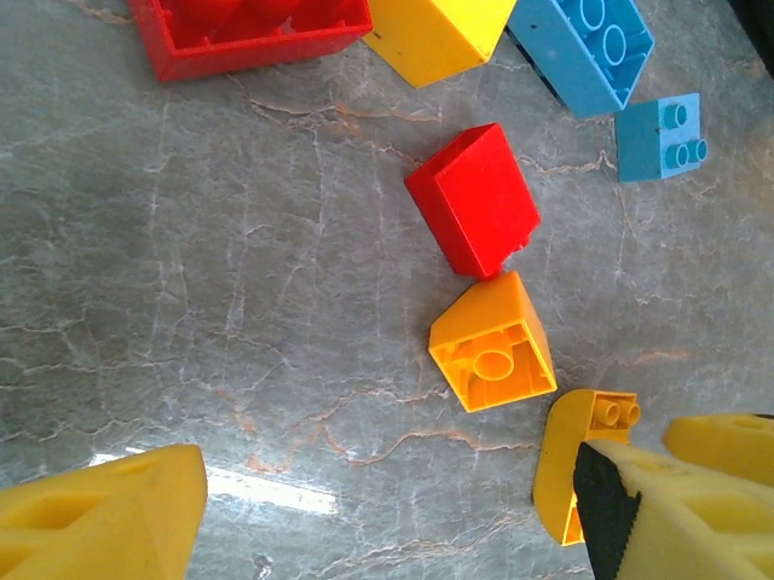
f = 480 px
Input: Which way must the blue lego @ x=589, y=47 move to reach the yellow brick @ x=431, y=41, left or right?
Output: left
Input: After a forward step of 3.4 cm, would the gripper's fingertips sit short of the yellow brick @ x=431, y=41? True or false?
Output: true
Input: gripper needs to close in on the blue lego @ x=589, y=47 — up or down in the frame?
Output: up
